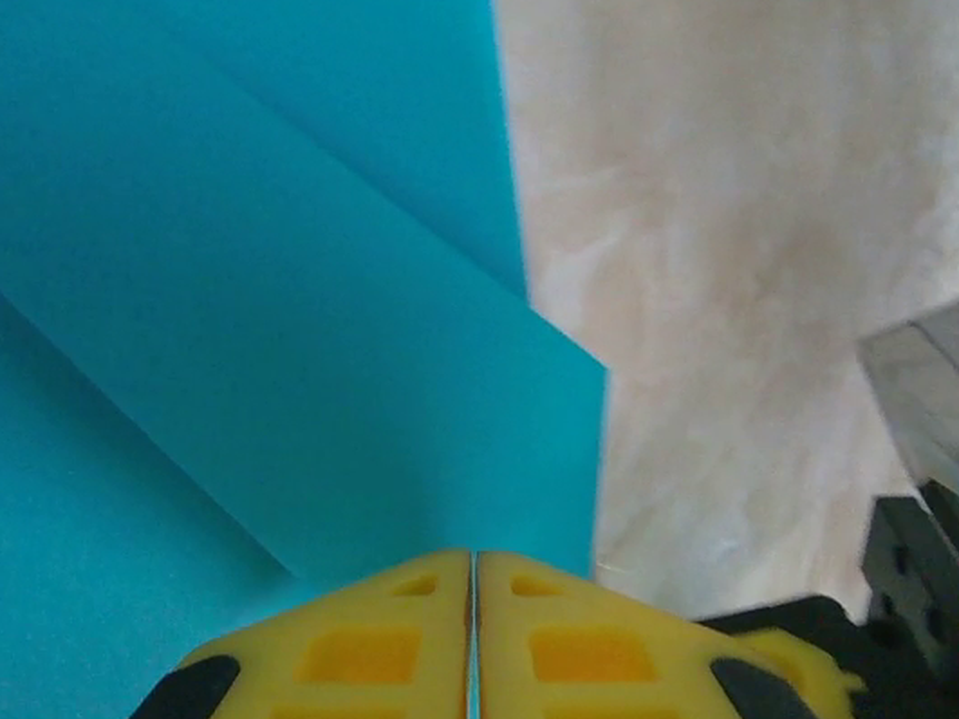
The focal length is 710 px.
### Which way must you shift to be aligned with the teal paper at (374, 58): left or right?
left

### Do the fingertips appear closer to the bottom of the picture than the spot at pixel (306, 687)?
no

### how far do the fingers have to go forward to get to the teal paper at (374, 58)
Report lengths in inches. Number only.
1.1

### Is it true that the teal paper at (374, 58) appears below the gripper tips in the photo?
no

